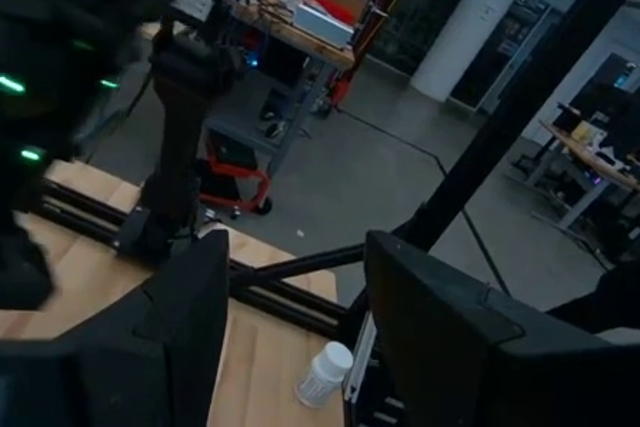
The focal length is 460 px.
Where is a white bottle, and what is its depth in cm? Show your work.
Pixel: (332, 363)
Opposite edges: (310, 366), (340, 385)
Size in pixels = √((340 - 310)² + (385 - 366)²) = 36 px
Real size ≈ 4.9 cm
Depth = focal length × real size / size in pixels = 460 × 4.9 / 36 = 62.6 cm
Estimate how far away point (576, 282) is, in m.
4.02
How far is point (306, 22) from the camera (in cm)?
231.3
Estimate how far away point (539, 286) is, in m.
3.61
